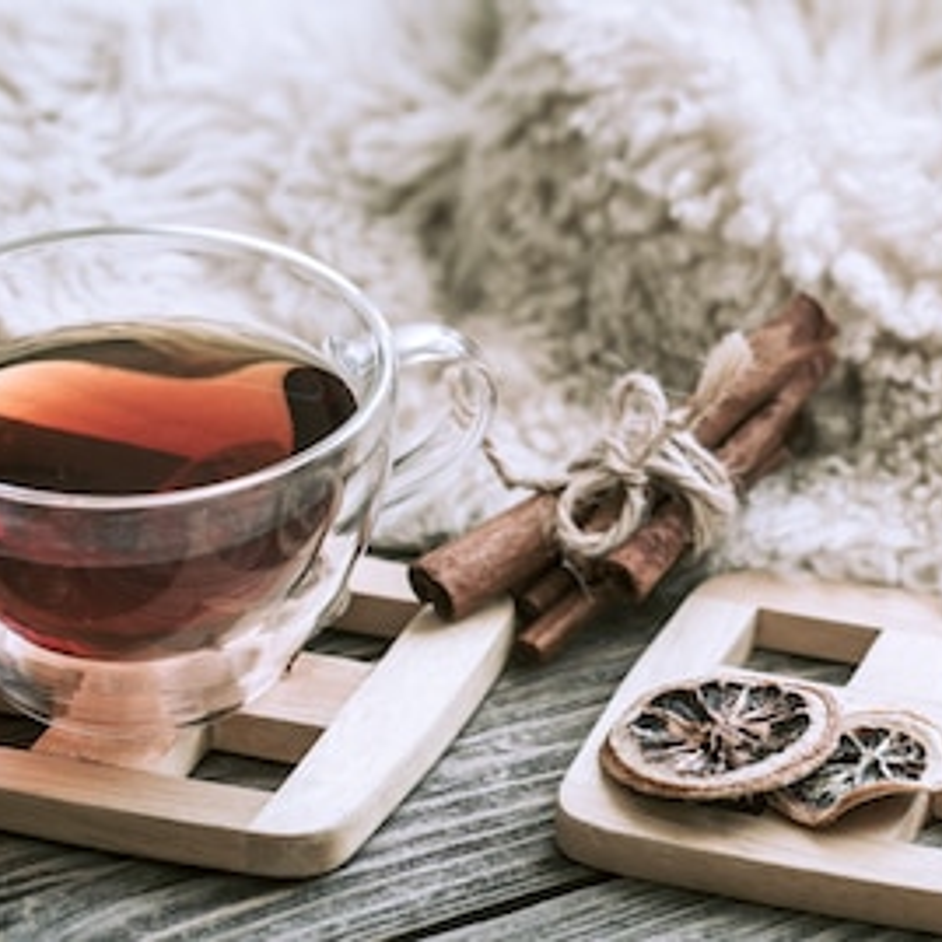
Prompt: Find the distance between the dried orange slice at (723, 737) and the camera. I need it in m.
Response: about 0.619 meters

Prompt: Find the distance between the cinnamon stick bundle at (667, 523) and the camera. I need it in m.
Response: about 0.672 meters

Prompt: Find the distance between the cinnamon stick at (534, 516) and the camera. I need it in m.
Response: about 0.665 meters

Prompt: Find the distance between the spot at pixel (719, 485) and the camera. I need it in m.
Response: about 0.672 meters

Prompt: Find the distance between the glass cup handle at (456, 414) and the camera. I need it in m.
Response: about 0.648 meters

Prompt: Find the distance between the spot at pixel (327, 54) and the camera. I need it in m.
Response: about 0.759 meters

